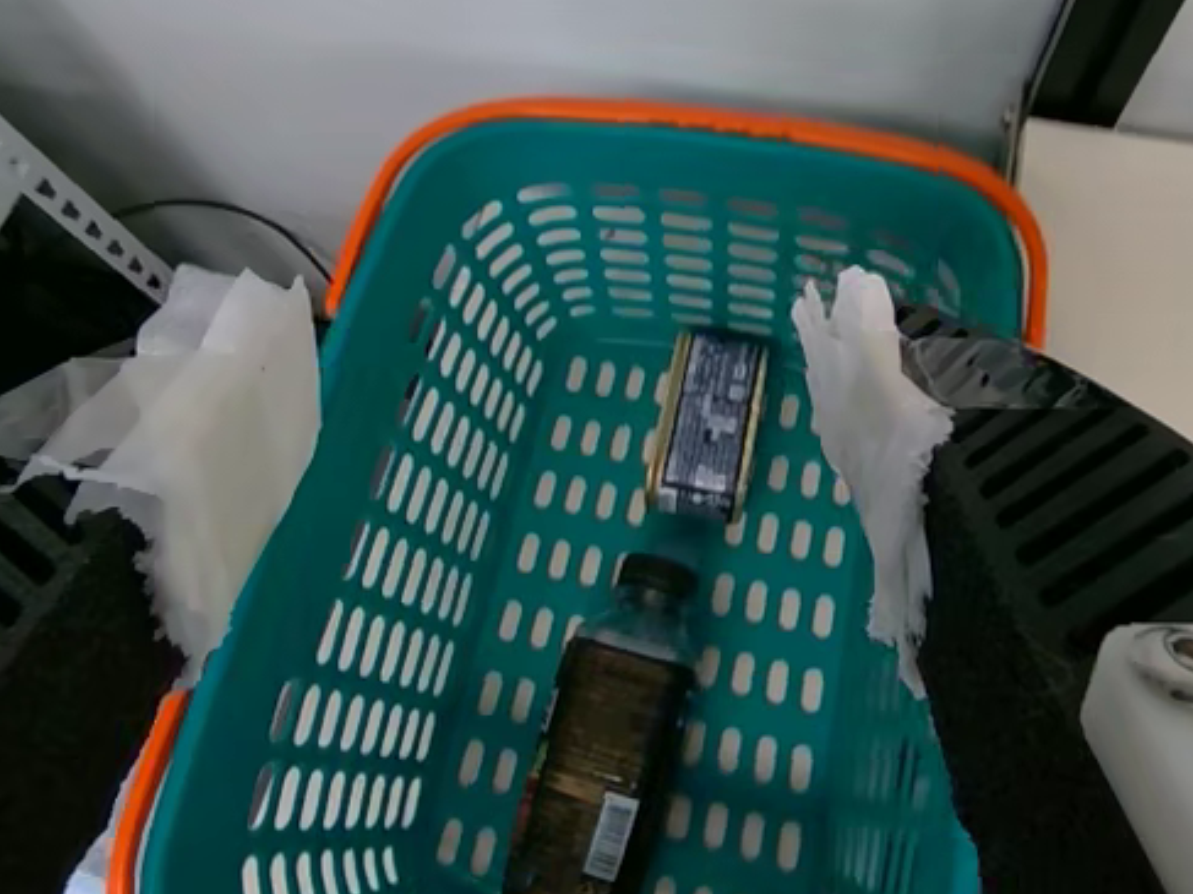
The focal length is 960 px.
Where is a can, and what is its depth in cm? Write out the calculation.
Position in the image: (711, 424)
Edges: (689, 513), (723, 333)
Size in the image = sqrt((723 - 689)**2 + (513 - 333)**2) = 183 px
Physical size ~ 9.9 cm
Distance from the camera = focal length * physical size / size in the image = 960 * 9.9 / 183 = 51.9 cm
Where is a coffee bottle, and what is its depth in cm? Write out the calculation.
Position in the image: (601, 770)
Edges: (549, 721), (677, 754)
Size in the image = sqrt((677 - 549)**2 + (754 - 721)**2) = 132 px
Physical size ~ 6.1 cm
Distance from the camera = focal length * physical size / size in the image = 960 * 6.1 / 132 = 44.4 cm
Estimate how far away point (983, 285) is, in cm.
38.0
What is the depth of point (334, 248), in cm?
99.7
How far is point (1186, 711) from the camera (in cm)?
6.3
